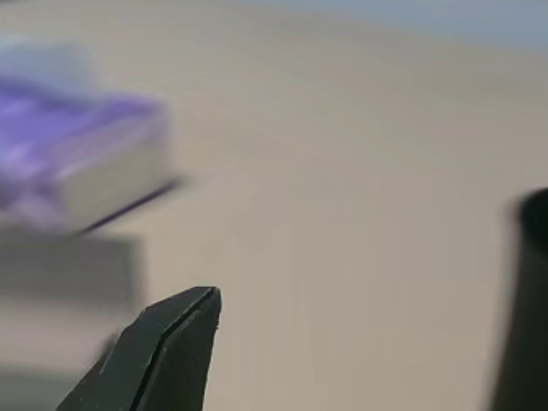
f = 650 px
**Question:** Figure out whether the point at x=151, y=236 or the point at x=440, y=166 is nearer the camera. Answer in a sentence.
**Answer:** That would be the point at x=151, y=236.

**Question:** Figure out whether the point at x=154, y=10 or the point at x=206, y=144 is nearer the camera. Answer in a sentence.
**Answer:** That would be the point at x=206, y=144.

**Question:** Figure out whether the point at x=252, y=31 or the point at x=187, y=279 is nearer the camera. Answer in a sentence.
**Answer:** That would be the point at x=187, y=279.

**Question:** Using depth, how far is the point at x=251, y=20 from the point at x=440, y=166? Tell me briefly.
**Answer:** About 59.7 centimeters, straight-line.

